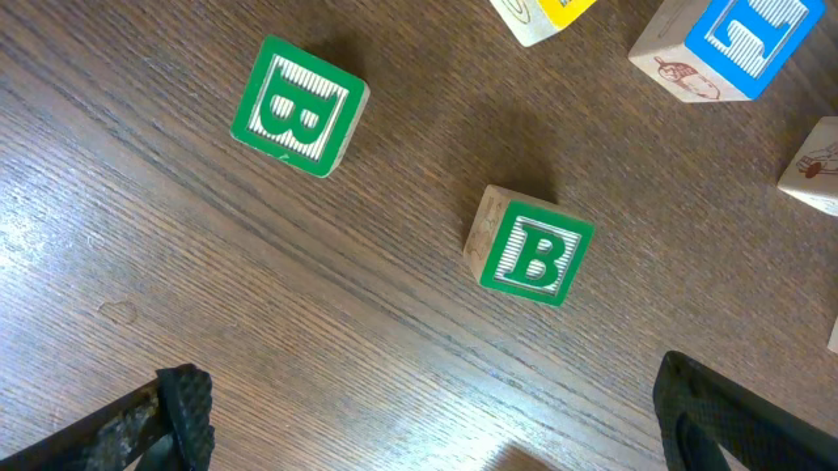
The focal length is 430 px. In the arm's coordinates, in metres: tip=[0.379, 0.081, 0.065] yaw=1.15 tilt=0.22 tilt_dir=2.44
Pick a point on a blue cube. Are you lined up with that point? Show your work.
Blue cube: at (733, 38)
Spot straight below the gripper: (405, 276)
Gap right in the image: about 0.093 m
Gap up in the image: about 0.083 m
Image right, in the arm's axes = (cos(yaw), sin(yaw)) = (cos(1.15), sin(1.15)) = (0.408, 0.913)
Image up, in the arm's axes = (-sin(yaw), cos(yaw)) = (-0.913, 0.408)
Move = gap right * image right + gap up * image up = 0.093 * (0.408, 0.913) + 0.083 * (-0.913, 0.408) = (-0.038, 0.119) m
Goal = tip + move = (0.379, 0.081) + (-0.038, 0.119) = (0.341, 0.200) m
Distance to move = sqrt((-0.038)^2 + 0.119^2) = 0.125 m
Lined up (within 0.02 m)? 0.125 >= 0.02, so no
